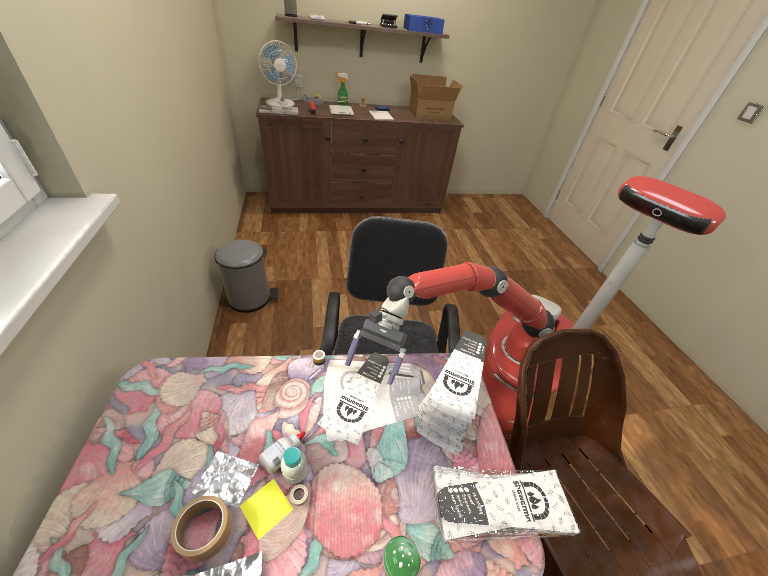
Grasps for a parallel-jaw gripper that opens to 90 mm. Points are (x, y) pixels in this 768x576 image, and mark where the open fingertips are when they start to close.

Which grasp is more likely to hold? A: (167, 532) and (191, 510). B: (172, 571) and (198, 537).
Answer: B

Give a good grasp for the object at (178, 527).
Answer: [[174, 561], [192, 542]]

